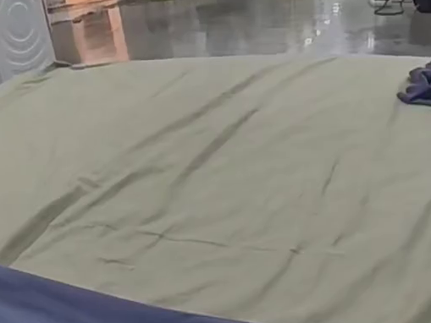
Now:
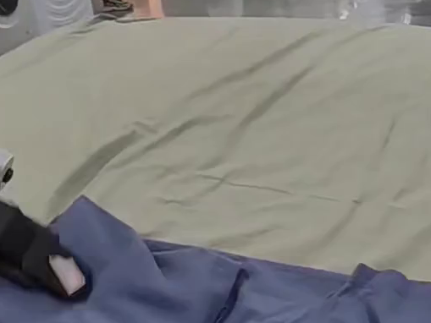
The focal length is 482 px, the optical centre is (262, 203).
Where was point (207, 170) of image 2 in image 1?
[148, 225]
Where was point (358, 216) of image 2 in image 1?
[295, 266]
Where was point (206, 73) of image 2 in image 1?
[152, 120]
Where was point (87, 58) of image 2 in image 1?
[39, 110]
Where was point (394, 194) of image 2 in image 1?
[332, 240]
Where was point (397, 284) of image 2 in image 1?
out of view
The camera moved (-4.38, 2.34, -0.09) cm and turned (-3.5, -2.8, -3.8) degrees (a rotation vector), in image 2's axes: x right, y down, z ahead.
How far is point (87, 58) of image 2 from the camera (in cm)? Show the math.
In image 1: (39, 110)
Lens distortion: too large to triangulate
Depth: about 102.4 cm
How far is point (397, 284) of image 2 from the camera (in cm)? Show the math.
In image 1: out of view, so can't triangulate
Depth: about 35.6 cm
